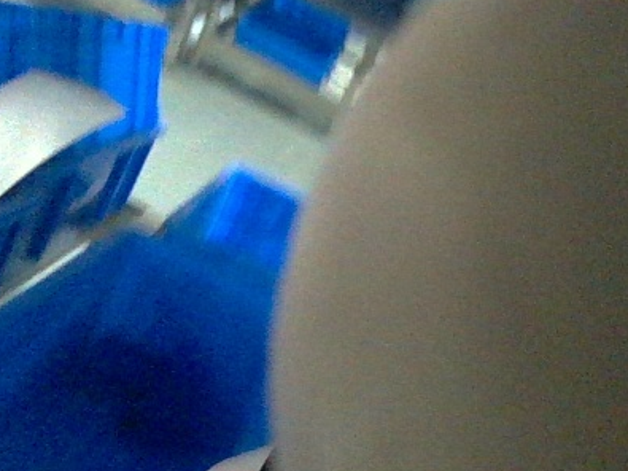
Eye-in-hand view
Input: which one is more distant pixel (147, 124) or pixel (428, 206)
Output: Pixel (147, 124).
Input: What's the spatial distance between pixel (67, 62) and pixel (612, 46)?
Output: 69.8 cm.
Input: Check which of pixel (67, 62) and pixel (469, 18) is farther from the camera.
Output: Pixel (67, 62).
